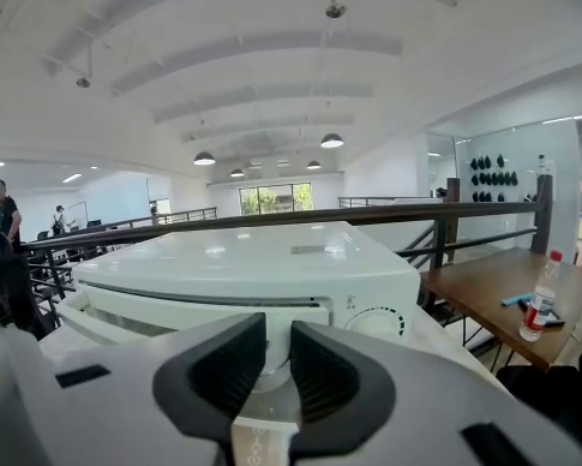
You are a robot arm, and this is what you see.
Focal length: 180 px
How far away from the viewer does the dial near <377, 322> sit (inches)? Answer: about 4.9 inches
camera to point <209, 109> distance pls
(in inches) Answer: about 140.5 inches
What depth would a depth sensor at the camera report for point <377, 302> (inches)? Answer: about 5.0 inches
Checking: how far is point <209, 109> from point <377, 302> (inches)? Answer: about 196.2 inches
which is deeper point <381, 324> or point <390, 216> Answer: point <390, 216>
